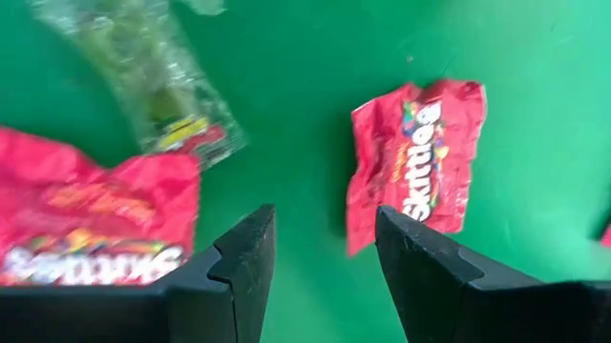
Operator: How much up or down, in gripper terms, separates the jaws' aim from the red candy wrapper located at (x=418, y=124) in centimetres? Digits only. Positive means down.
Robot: -2.6
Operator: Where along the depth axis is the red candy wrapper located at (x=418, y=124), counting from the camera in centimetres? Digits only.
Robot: 13.8
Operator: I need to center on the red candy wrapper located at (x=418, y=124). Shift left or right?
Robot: right
